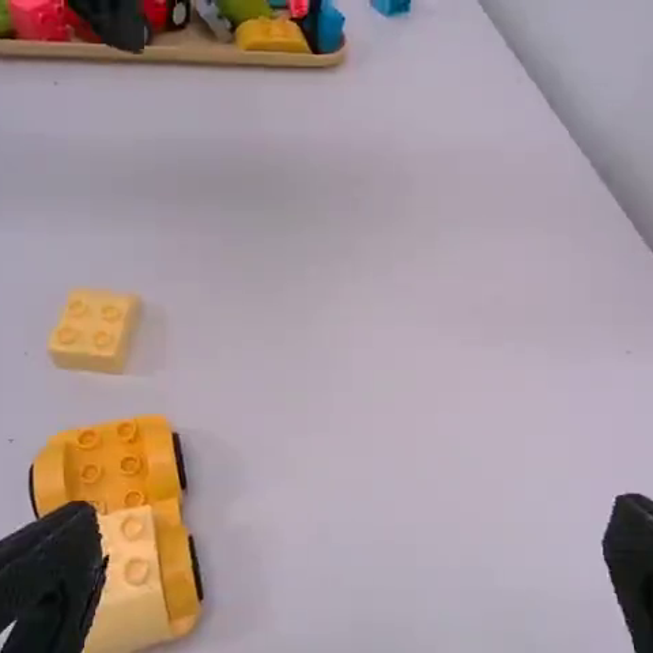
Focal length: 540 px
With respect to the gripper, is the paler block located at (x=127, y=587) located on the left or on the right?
left
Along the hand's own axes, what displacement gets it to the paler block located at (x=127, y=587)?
Left 8.3 centimeters, down 9.5 centimeters, forward 6.3 centimeters
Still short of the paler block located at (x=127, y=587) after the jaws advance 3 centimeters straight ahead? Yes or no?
Yes
